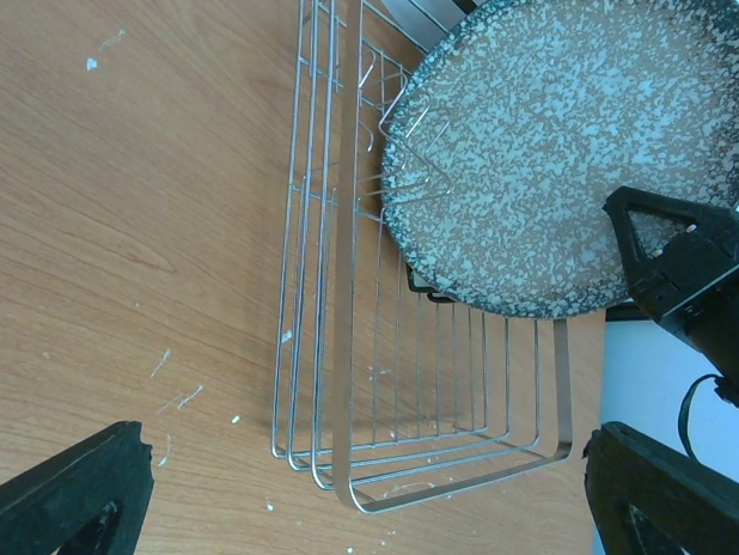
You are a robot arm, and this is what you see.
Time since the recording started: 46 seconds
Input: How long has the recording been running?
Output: 46 seconds
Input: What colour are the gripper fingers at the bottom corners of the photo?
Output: Black
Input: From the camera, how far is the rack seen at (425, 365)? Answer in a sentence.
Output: Along the camera's viewing axis, the rack seen at (425, 365) is 48.3 centimetres out.
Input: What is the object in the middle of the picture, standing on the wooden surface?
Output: It is a metal wire rack.
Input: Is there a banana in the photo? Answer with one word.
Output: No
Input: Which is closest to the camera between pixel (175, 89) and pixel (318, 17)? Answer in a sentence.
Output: Comparing how far pixel (175, 89) and pixel (318, 17) are from the camera, the nearer is pixel (175, 89).
